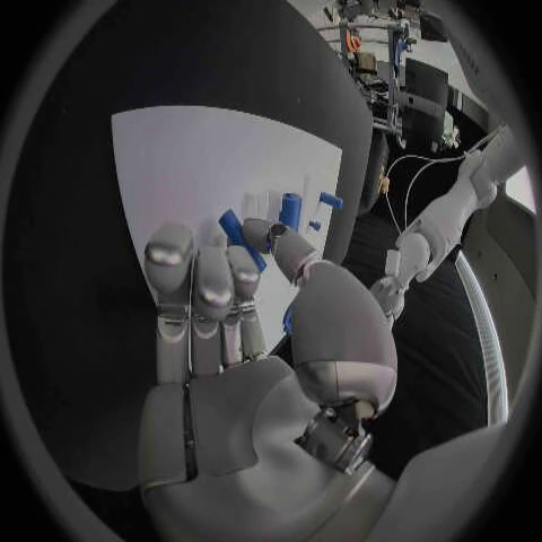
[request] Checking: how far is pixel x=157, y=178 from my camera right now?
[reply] Around 3.3 inches.
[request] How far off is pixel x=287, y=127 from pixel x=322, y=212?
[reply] 7.2 inches
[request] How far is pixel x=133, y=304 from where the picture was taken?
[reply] About 3.9 inches.
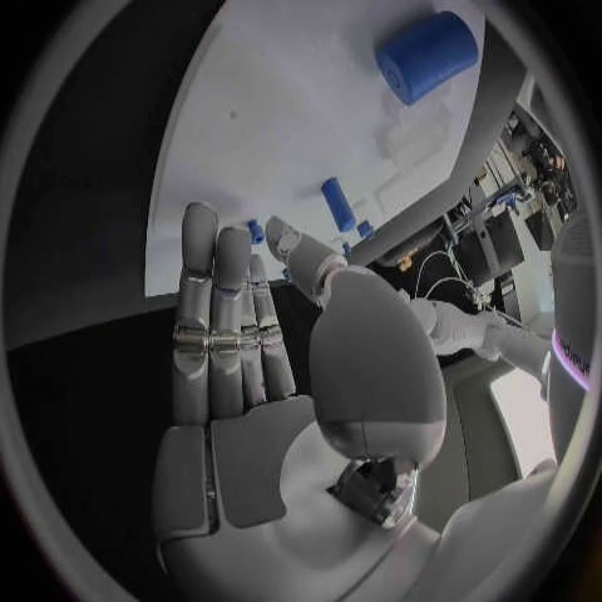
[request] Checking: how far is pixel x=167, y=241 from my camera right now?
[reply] Around 4.4 inches.
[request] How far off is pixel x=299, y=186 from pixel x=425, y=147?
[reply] 6.7 inches
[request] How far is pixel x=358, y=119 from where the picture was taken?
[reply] About 3.6 inches.
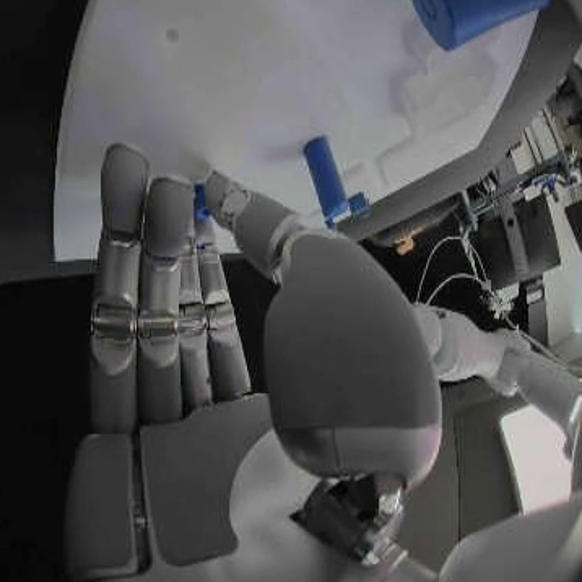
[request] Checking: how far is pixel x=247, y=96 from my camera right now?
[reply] Around 3.2 inches.
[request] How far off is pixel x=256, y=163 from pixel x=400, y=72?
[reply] 4.1 inches
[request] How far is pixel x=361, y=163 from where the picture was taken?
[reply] About 7.9 inches.
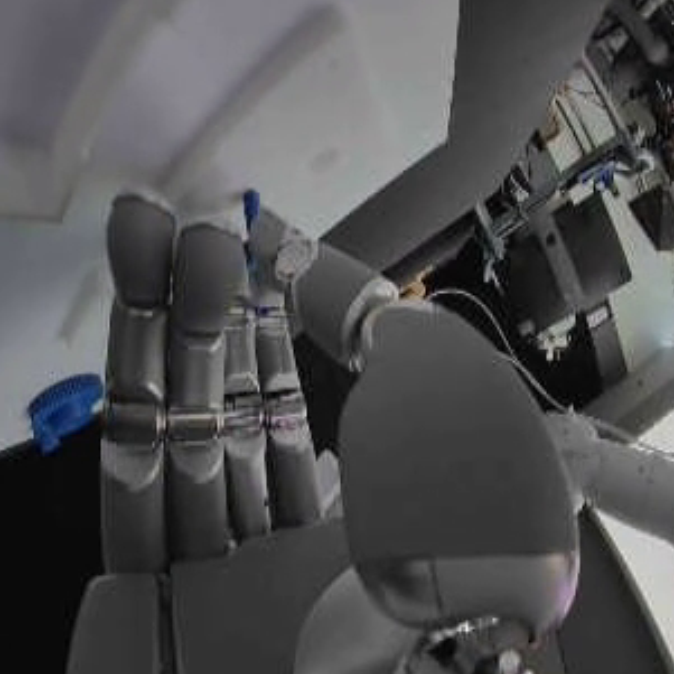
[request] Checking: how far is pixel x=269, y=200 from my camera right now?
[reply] Around 6.1 inches.
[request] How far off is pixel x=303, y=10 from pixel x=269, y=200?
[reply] 3.6 inches
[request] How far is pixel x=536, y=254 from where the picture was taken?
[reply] About 40.4 inches.
